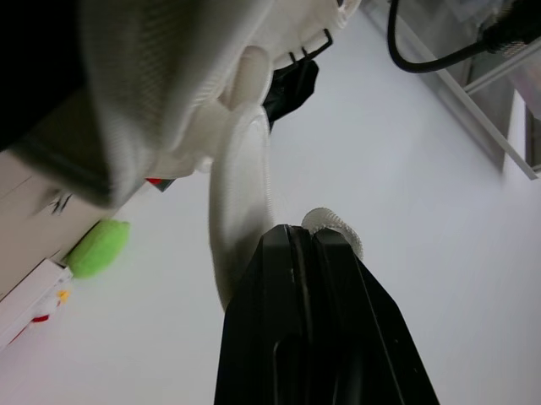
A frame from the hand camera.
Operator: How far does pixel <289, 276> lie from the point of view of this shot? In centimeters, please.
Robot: about 6.7 centimeters
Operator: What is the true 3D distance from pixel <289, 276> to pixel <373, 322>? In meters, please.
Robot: about 0.018 meters
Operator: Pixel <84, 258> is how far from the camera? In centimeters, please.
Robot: about 44.8 centimeters
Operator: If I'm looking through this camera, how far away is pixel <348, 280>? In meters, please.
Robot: about 0.067 meters
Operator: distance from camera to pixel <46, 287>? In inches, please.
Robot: about 15.3 inches
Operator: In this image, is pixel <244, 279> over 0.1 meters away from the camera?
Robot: no
